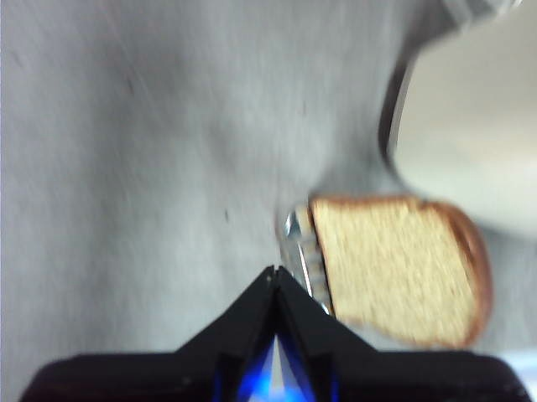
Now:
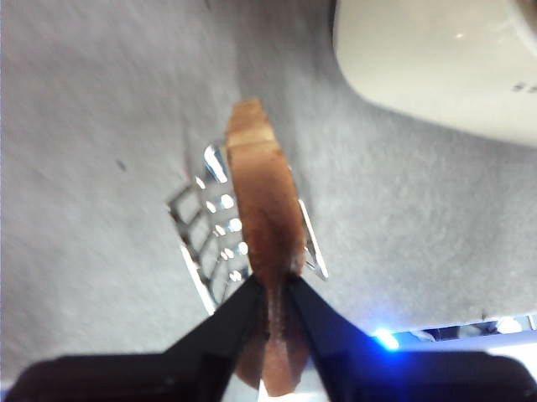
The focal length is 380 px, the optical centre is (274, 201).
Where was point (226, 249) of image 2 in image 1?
hidden
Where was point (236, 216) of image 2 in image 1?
[306, 268]
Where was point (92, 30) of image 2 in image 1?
[224, 108]
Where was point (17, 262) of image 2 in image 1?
[119, 296]
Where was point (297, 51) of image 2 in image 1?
[359, 147]
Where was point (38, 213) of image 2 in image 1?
[150, 250]
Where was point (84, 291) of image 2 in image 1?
[174, 328]
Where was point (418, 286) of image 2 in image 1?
hidden
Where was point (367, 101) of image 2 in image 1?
[401, 189]
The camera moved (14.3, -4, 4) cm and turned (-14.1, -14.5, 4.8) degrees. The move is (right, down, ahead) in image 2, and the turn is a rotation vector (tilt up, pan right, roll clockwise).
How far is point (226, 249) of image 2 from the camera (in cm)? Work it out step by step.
In image 1: hidden, so can't triangulate
Depth ≈ 28.7 cm
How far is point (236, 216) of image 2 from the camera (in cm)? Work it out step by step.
In image 1: (306, 268)
Lens distortion: small
With the camera's turn undone = (306, 268) rotated by (14.1, 14.5, -4.8) degrees = (408, 167)
Disparity in x = 408 - 236 = 172 px
Pixels from centre = 408 - 274 = 134 px
Depth = (focal length · move right - pixels from centre · move ahead) / disparity = (380 · 14.3 - 134 · 4) / 172 = (5434 - 536) / 172 = 4898 / 172 = 28.5 cm
